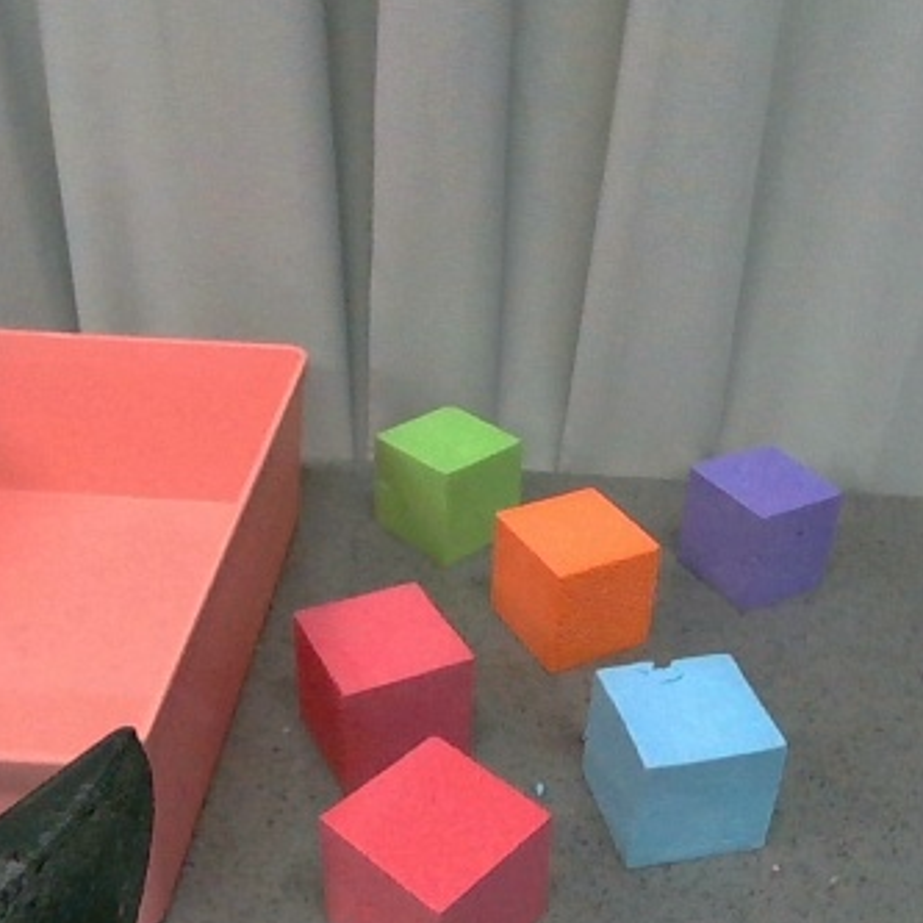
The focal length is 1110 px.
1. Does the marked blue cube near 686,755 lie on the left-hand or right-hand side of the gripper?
Right
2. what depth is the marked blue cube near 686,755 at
42.0 centimeters
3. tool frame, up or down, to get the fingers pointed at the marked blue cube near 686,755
Down
